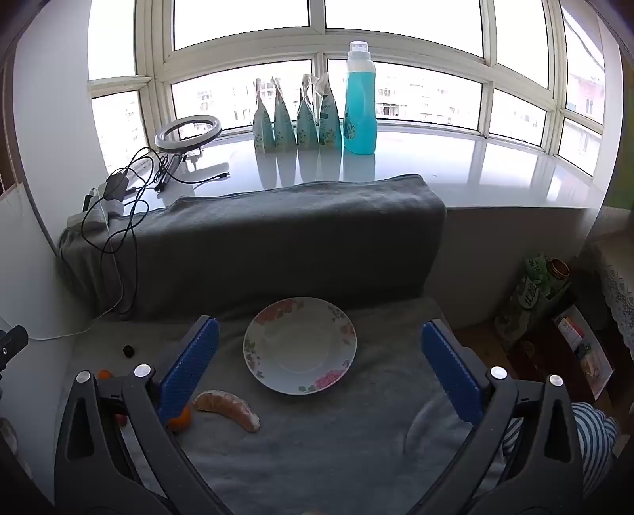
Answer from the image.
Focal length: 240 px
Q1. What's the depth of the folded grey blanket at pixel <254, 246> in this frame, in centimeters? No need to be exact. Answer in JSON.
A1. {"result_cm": 37}

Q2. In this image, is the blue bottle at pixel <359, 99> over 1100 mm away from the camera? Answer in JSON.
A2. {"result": false}

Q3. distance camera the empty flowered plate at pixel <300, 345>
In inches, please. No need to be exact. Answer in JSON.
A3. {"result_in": 15}

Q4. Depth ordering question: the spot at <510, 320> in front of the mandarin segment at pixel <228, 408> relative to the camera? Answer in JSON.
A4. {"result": false}

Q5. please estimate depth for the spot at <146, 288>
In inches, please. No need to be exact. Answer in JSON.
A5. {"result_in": 16}

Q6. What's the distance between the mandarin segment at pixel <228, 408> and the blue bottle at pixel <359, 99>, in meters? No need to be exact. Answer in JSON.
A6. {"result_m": 0.68}

